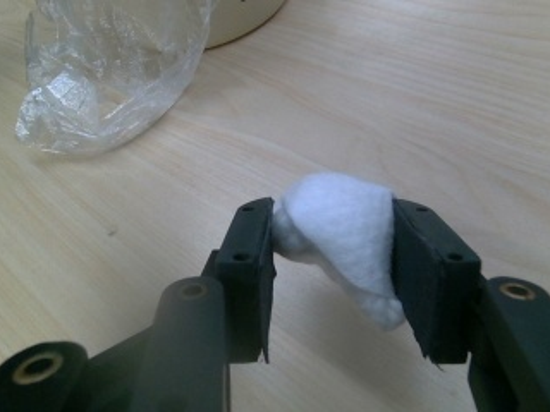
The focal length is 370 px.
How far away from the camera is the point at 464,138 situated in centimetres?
16.5

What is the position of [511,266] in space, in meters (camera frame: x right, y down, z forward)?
(0.086, 0.022, 0.130)

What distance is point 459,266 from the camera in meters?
0.07

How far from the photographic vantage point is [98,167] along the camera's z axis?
21.2 cm

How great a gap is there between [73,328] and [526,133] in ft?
0.70

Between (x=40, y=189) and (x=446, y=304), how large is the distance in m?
0.22

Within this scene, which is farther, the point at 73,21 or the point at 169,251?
the point at 73,21

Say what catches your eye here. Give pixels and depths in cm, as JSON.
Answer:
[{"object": "white cotton wad", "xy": [346, 232], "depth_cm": 8.5}]

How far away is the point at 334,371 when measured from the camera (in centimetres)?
12.6

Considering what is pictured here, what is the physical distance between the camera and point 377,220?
87 millimetres

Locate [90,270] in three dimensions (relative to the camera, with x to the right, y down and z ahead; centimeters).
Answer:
(-8.4, 2.9, 17.4)

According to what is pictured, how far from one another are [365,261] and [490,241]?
0.08 m

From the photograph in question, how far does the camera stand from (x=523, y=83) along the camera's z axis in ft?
0.57

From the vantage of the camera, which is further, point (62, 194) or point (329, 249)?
point (62, 194)

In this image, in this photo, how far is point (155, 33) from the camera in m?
0.24

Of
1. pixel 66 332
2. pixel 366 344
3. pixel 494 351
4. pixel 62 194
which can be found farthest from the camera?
pixel 62 194

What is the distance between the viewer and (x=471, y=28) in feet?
0.67
